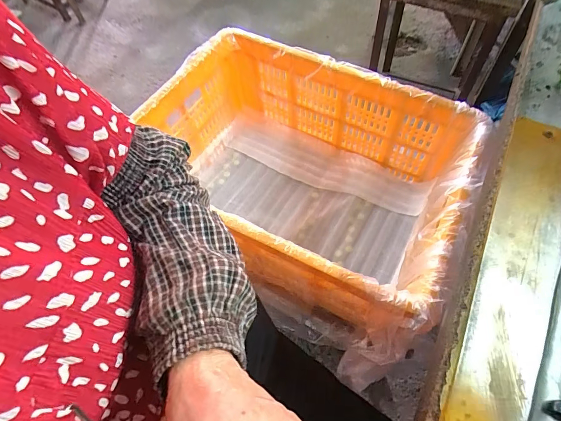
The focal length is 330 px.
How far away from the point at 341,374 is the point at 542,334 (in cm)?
27.9

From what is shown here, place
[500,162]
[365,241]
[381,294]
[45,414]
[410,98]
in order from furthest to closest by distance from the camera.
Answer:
[365,241] → [410,98] → [381,294] → [500,162] → [45,414]

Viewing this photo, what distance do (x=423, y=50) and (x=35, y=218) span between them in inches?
65.79

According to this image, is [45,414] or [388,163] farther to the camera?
[388,163]

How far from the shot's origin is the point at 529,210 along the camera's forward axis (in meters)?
0.25

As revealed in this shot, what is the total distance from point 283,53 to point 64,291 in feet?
1.80

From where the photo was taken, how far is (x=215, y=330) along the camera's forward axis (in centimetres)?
20.8

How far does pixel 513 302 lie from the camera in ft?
0.70

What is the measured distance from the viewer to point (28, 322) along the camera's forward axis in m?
0.18

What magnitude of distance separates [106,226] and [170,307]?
7.5cm

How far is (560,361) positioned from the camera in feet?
0.64

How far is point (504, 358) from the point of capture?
0.645ft

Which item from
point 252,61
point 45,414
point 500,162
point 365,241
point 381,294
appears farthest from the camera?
point 252,61

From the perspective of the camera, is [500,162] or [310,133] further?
[310,133]

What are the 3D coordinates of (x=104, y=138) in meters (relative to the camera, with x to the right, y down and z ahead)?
(-0.121, -0.050, 0.249)

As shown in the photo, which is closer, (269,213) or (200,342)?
(200,342)

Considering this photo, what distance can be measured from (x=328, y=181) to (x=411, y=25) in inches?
46.90

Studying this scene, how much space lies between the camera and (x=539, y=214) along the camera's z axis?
245mm

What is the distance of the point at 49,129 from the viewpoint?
0.21 m

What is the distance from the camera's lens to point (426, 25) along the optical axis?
1.44 m

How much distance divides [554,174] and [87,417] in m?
0.39

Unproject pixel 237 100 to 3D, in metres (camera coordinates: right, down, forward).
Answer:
(-0.093, -0.246, 0.760)

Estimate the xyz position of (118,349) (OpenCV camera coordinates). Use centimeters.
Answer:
(-10.2, 9.0, 22.7)
